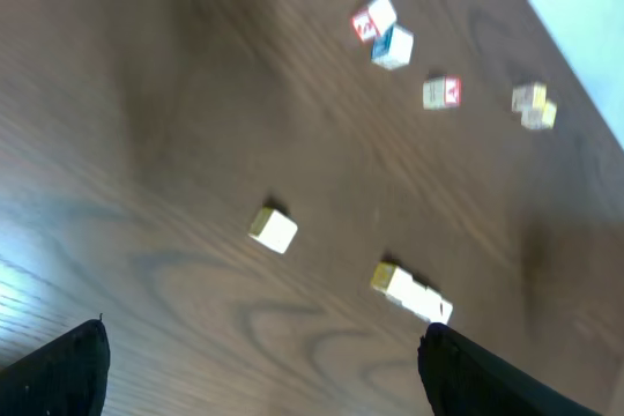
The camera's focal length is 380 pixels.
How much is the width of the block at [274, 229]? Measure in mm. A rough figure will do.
roughly 38 mm
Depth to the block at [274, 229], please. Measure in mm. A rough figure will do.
roughly 349 mm
